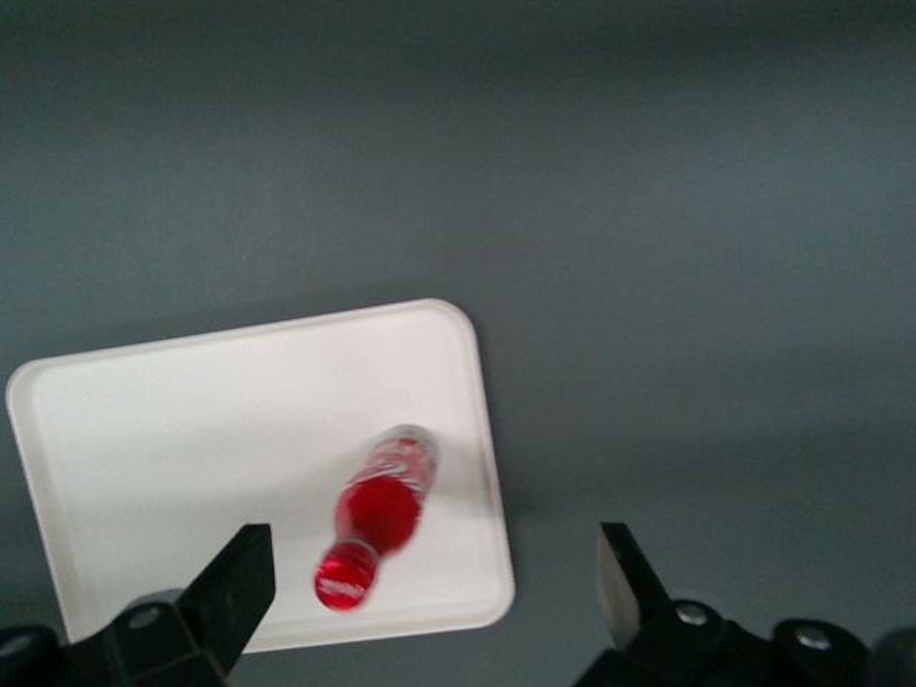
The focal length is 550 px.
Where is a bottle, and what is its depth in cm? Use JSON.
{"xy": [375, 513], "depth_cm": 29.1}
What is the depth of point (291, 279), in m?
0.401
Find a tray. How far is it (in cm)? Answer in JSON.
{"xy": [185, 442], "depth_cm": 41.7}
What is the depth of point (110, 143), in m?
0.391
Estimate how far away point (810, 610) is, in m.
0.417
